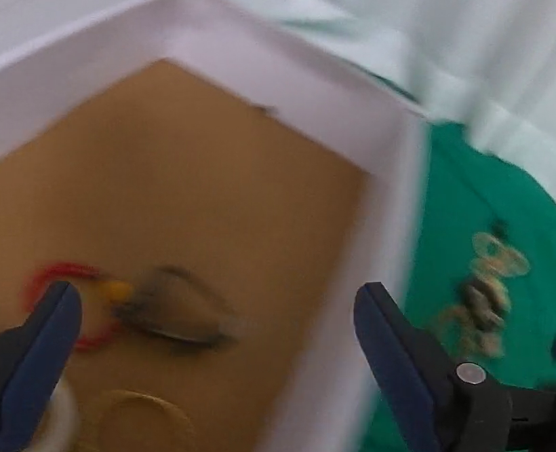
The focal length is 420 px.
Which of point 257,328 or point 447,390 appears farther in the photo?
point 257,328

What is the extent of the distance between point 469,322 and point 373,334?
1.142ft

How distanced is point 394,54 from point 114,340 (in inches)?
23.56

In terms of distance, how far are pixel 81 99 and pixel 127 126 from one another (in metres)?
0.055

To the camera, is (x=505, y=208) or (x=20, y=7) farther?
(x=505, y=208)

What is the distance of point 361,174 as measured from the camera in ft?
1.529

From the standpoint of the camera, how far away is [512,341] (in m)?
0.416

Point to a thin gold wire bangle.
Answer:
(137, 440)

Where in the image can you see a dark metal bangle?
[178,311]

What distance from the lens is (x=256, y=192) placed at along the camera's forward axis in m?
0.385

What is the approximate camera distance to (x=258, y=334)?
298mm

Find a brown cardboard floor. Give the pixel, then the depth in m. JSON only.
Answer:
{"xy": [309, 225], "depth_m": 0.387}

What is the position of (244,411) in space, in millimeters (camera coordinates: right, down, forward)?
(-18, 124, 260)

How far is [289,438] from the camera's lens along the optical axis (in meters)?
0.222

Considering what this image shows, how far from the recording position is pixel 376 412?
0.303 meters

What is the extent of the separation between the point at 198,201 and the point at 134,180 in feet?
0.188

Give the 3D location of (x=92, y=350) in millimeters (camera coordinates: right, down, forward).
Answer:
(-115, 83, 241)

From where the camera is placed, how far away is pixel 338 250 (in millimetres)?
381

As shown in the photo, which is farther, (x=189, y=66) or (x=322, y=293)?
(x=189, y=66)

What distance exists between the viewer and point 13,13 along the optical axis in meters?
0.426
